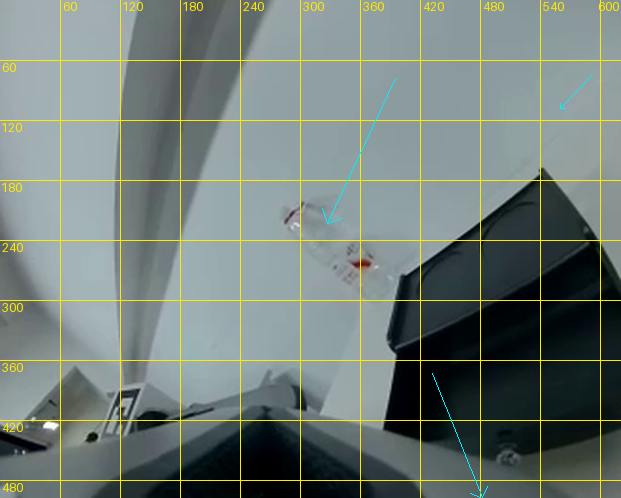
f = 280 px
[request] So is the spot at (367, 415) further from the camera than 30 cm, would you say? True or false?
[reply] true
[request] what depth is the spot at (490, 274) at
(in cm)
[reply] The depth is 27.5 cm.
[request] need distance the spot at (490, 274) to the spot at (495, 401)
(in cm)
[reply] I'd say 12.4 cm.
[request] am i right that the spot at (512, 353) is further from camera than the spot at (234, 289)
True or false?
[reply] false
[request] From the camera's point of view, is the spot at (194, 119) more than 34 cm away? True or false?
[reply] true
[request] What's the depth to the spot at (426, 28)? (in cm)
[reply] The spot at (426, 28) sits about 40.1 cm away.
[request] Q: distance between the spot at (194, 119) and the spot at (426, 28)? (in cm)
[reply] Approximately 52.5 cm.
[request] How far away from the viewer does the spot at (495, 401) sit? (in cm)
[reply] Estimated at 23.3 cm.
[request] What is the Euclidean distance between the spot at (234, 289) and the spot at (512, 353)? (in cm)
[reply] Looks like 84.1 cm.
